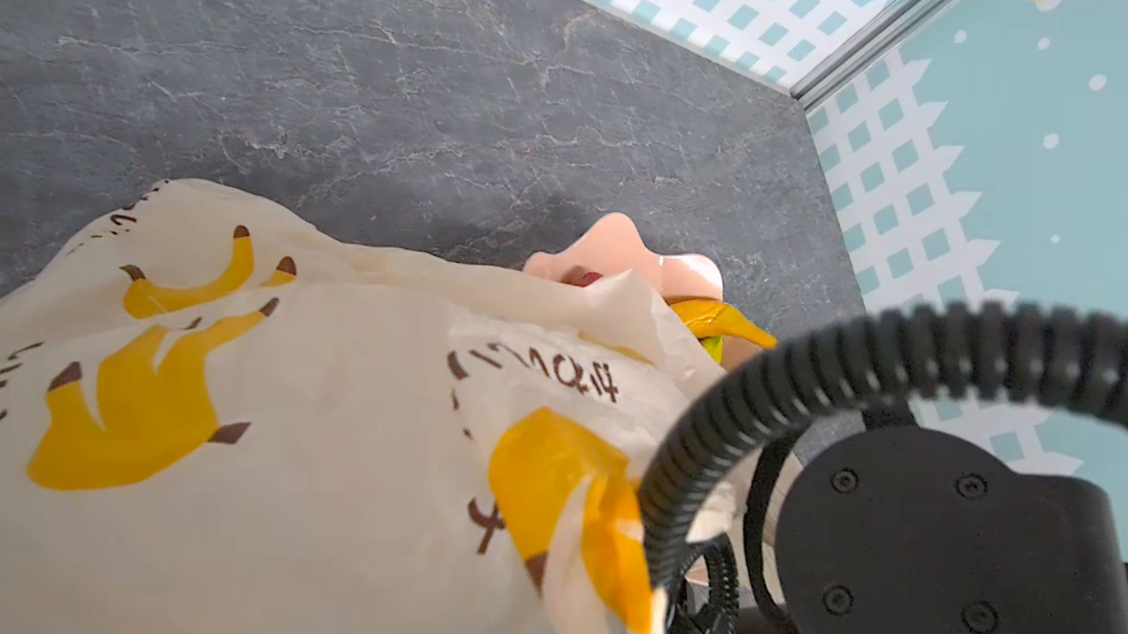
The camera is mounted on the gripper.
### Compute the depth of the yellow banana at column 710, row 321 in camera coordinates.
20.1in.

